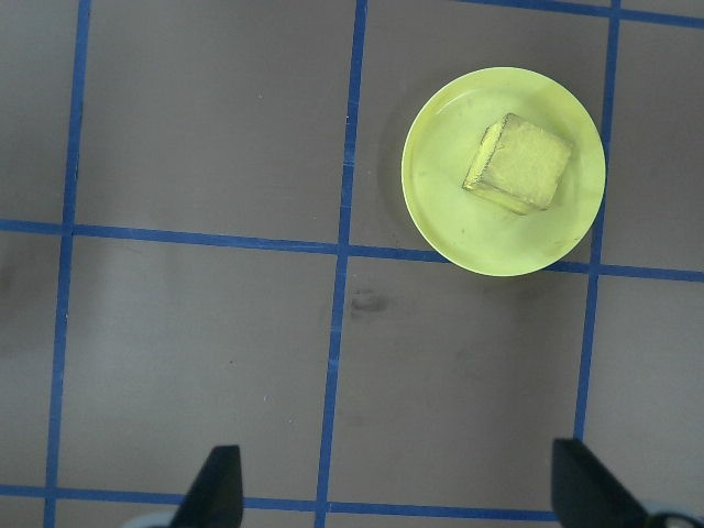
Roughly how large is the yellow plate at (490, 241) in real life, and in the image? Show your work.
True size: about 18.4 cm
Edge pixels: (503, 67), (503, 275)
Size in pixels = 275 - 67 = 208 px
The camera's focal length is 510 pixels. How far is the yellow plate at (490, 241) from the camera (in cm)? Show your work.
Depth = focal length * true size / size in pixels = 510 * 18.4 / 208 = 45.1 cm
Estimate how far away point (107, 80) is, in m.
0.445
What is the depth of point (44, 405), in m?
0.452
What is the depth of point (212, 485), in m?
0.121
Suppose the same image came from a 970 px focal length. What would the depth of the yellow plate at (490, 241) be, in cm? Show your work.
Depth = focal length * true size / size in pixels = 970 * 18.4 / 208 = 85.8 cm
